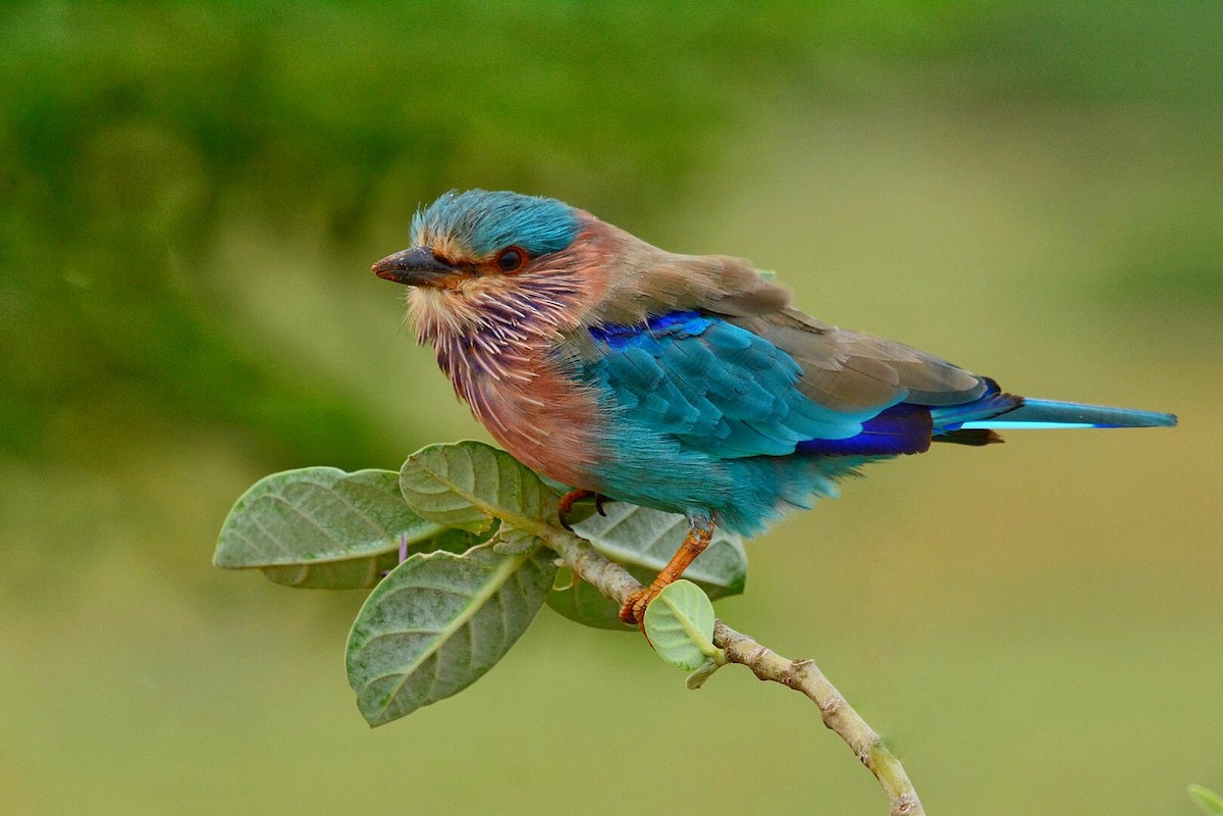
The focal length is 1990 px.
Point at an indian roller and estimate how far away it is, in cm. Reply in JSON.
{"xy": [673, 367], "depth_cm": 69.5}
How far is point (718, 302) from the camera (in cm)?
69.9
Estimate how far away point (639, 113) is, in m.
0.859
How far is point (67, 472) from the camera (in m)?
0.814
